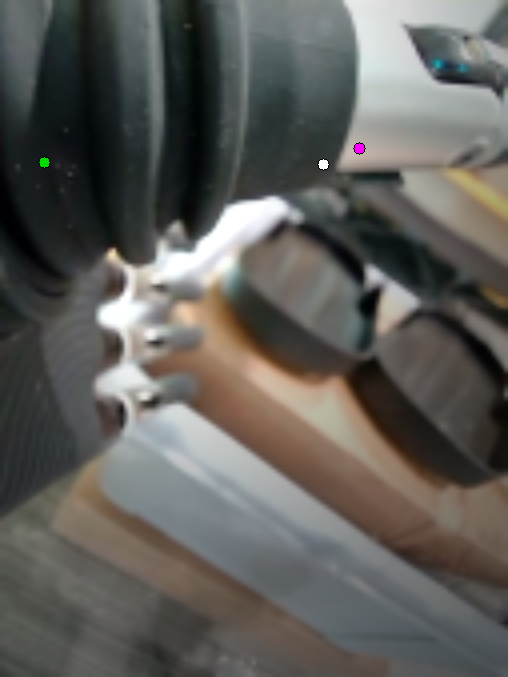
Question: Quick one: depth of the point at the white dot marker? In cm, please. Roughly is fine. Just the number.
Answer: 8

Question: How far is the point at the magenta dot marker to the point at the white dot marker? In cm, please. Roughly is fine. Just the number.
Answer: 1

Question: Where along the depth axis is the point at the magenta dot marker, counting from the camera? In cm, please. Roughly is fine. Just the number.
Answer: 8

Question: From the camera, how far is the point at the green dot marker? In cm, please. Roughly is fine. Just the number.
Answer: 5

